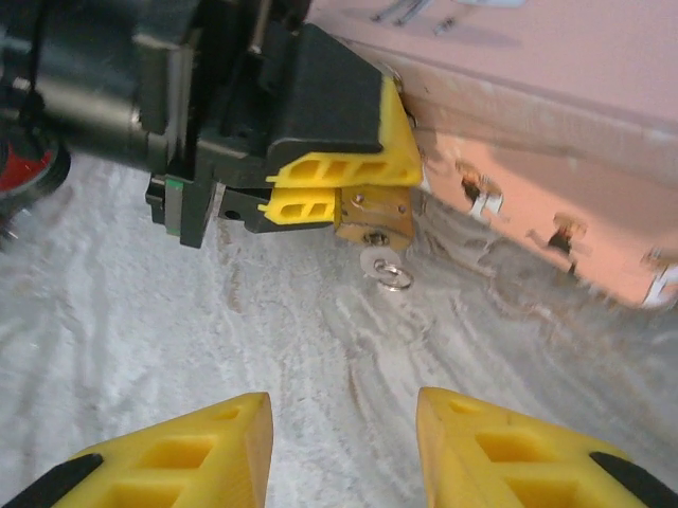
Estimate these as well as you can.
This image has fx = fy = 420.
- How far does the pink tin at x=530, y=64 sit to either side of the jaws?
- Right: 0.062 metres.
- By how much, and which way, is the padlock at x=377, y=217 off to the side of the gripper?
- Right: 0.013 metres.
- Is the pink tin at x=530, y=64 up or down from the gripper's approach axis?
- Up.
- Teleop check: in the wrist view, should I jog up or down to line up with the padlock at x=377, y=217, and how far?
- Up: 0.020 metres.
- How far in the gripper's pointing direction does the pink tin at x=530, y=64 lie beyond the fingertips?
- 0.080 metres.
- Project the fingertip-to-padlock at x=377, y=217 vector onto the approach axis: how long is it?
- 0.072 metres.
